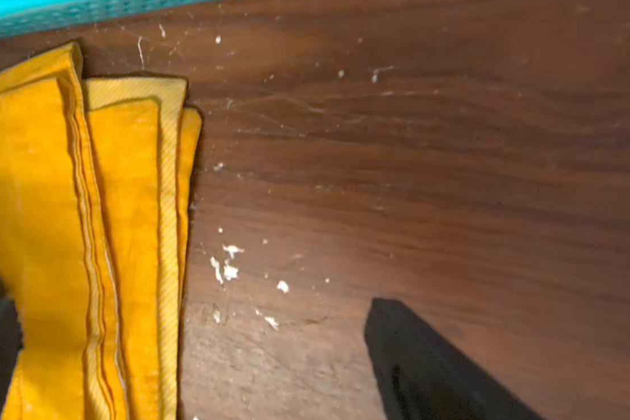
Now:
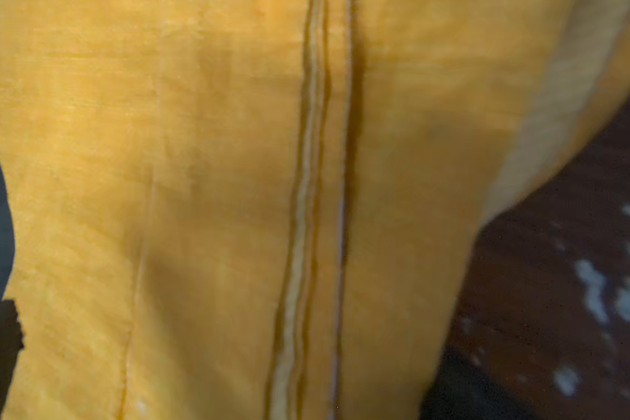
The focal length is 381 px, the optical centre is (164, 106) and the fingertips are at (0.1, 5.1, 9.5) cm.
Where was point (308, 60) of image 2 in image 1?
[77, 191]
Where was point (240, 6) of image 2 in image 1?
[46, 169]
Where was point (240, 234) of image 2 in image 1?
[65, 284]
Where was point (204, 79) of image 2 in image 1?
[36, 209]
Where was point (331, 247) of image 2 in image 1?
[109, 276]
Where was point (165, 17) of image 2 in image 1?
[14, 180]
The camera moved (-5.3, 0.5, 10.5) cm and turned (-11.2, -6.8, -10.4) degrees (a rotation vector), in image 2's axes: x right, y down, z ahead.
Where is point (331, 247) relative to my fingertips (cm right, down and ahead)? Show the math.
Same point in image 1: (109, 276)
Lens distortion: small
Without the rotation = (109, 276) rotated by (11.2, 6.8, 10.4) degrees = (135, 184)
Disparity in x = 135 − 331 = -196 px
Pixels from centre = 135 − 164 = -29 px
Depth = (focal length × move right − pixels from centre × move ahead) ÷ disparity = (381 × (-5.3) − (-29) × 10.5) ÷ (-196) = (-2019.3 − (-304.5)) ÷ (-196) = -1714.8 ÷ (-196) = 8.7 cm
Right of the camera ≈ 3.8 cm
Down from the camera ≈ 3.0 cm
From the fingertips = (right, down, depth) − fingertips = (3.8, 3.0, 8.7) − (0.1, 5.1, 9.5) = (3.7, -2.1, -0.8) cm
Between the fingers? no
